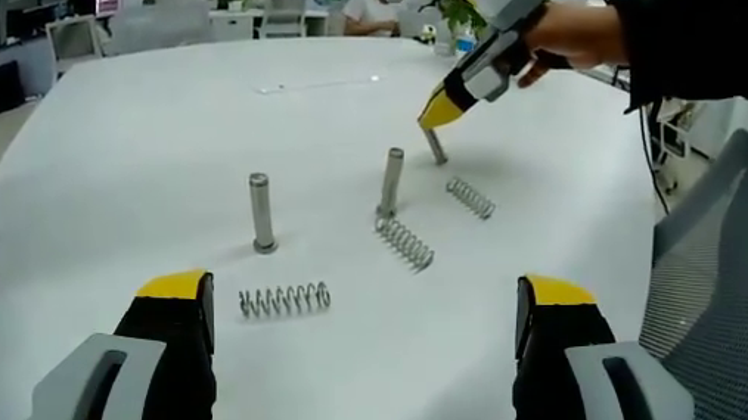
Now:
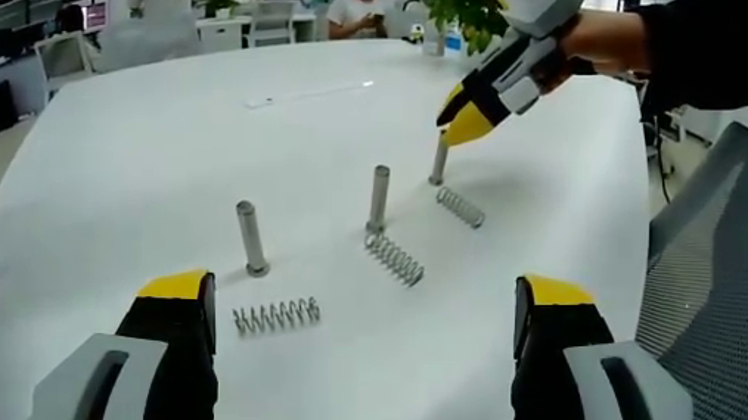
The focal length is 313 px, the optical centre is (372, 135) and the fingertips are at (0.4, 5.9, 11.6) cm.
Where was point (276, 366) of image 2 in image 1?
[280, 354]
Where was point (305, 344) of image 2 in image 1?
[311, 331]
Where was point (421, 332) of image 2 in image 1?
[428, 318]
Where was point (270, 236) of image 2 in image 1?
[280, 213]
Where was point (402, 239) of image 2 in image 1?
[412, 224]
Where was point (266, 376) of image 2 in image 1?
[269, 362]
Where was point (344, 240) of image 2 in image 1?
[355, 222]
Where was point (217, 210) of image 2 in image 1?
[225, 188]
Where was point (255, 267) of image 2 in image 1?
[263, 243]
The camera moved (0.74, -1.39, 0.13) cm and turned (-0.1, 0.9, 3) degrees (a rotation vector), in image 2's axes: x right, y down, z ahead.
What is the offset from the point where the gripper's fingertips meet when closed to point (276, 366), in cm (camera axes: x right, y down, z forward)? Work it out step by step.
Match in image 1: (280, 354)
Lens distortion: too large to triangulate
Depth: about 13.2 cm
Right of the camera: about -5.3 cm
Down from the camera: about 12.8 cm
Offset = (right, down, depth) - fingertips = (-5.3, 12.8, 13.2) - (0.4, 5.9, 11.6) = (-5.7, 6.9, 1.6) cm
Between the fingers? no
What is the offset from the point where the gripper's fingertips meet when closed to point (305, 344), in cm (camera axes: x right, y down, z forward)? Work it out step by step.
Match in image 1: (311, 331)
Lens distortion: too large to triangulate
Depth: about 14.9 cm
Right of the camera: about -3.9 cm
Down from the camera: about 12.1 cm
Offset = (right, down, depth) - fingertips = (-3.9, 12.1, 14.9) - (0.4, 5.9, 11.6) = (-4.3, 6.2, 3.3) cm
Between the fingers? no
